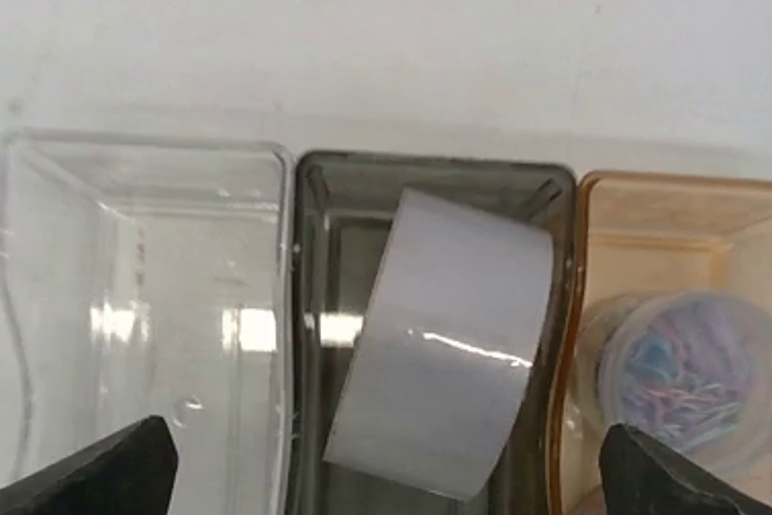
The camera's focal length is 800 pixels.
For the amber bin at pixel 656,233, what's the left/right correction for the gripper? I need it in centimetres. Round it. 9 cm to the right
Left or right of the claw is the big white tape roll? right
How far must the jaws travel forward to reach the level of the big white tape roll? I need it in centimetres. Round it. 5 cm
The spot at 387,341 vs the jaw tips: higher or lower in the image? higher
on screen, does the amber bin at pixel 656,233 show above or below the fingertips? above
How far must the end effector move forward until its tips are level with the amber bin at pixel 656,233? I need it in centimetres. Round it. 14 cm
